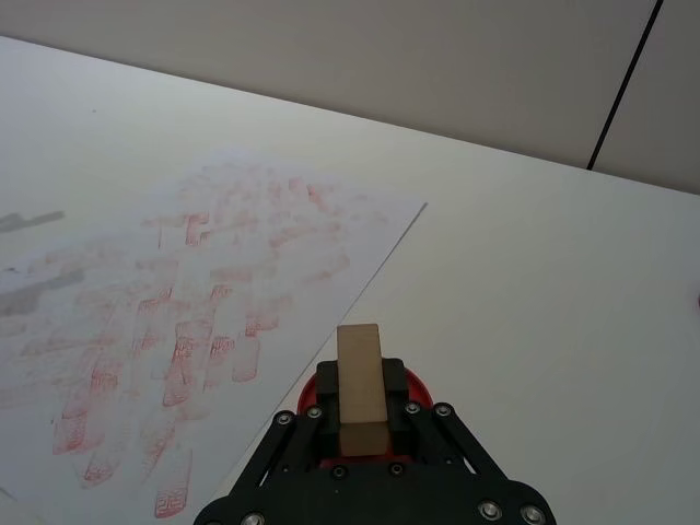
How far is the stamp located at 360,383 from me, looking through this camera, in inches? 6.2 inches
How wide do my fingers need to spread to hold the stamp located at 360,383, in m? 0.017 meters
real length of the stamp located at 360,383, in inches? 1.9 inches
